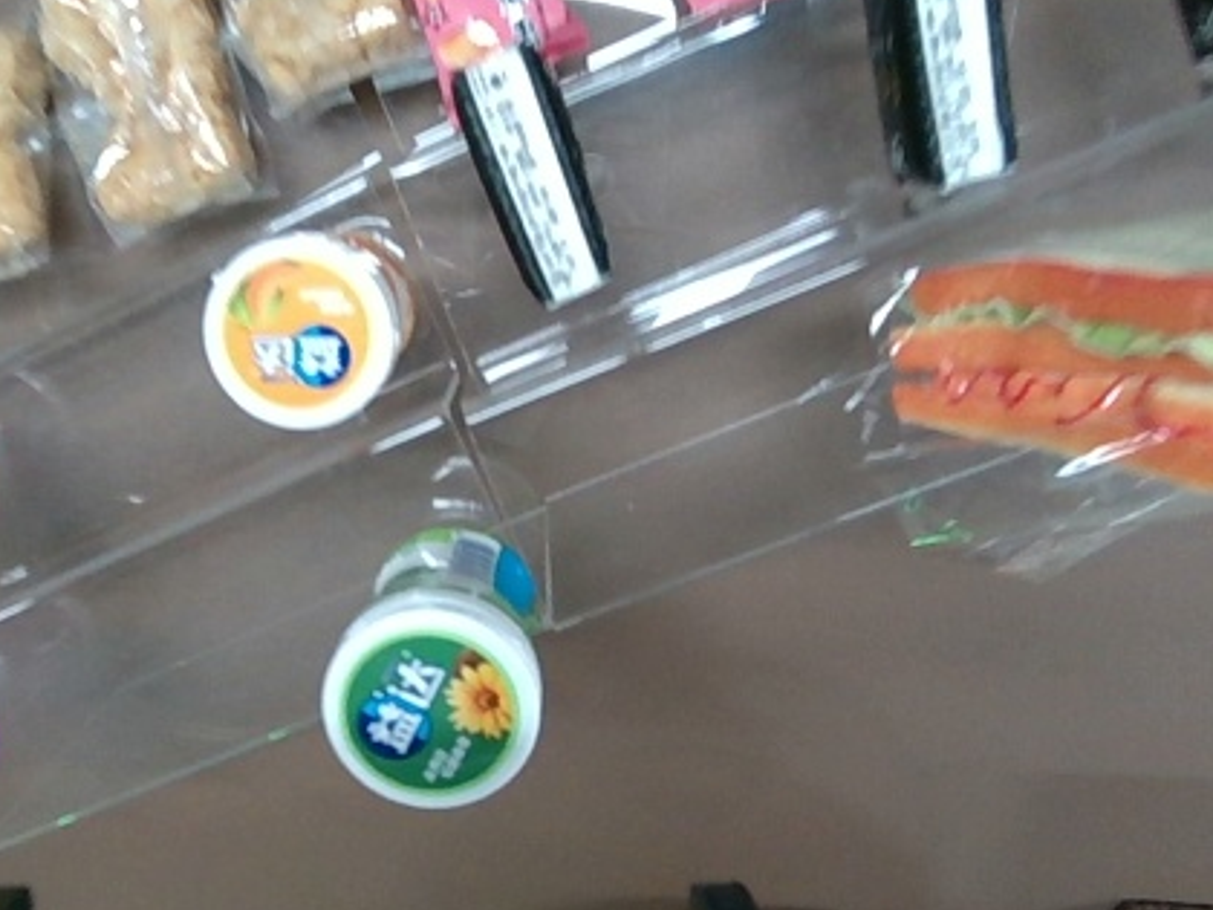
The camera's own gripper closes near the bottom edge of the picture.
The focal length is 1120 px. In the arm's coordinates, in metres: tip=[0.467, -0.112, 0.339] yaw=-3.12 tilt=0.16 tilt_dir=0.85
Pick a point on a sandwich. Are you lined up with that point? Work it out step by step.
Sandwich: at (1176, 351)
Going straight down, the gripper lands at: (462, 599)
Offset right in the image ≈ 0.156 m
Offset up in the image ≈ 0.062 m
Image right, in the arm's axes = (cos(yaw), sin(yaw)) = (cos(-3.12), sin(-3.12)) = (-1.000, -0.022)
Image up, in the arm's axes = (-sin(yaw), cos(yaw)) = (0.022, -1.000)
Move = offset right × image right + offset up × image up = 0.156 × (-1.000, -0.022) + 0.062 × (0.022, -1.000) = (-0.155, -0.065) m
Target = tip + move = (0.467, -0.112) + (-0.155, -0.065) = (0.312, -0.177) m
Length of the move = √((-0.155)² + (-0.065)²) = 0.168 m
Lined up (within 0.02 m)? 0.168 ≥ 0.02, so no
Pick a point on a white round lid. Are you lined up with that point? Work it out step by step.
White round lid: at (434, 691)
Going straight down, the gripper lands at: (462, 599)
Offset right in the image ≈ -0.007 m
Offset up in the image ≈ -0.022 m
Image right, in the arm's axes = (cos(yaw), sin(yaw)) = (cos(-3.12), sin(-3.12)) = (-1.000, -0.022)
Image up, in the arm's axes = (-sin(yaw), cos(yaw)) = (0.022, -1.000)
Move = offset right × image right + offset up × image up = -0.007 × (-1.000, -0.022) + (-0.022) × (0.022, -1.000) = (0.007, 0.022) m
Target = tip + move = (0.467, -0.112) + (0.007, 0.022) = (0.474, -0.090) m
Length of the move = √(0.007² + 0.022²) = 0.023 m
Lined up (within 0.02 m)? 0.023 ≥ 0.02, so no
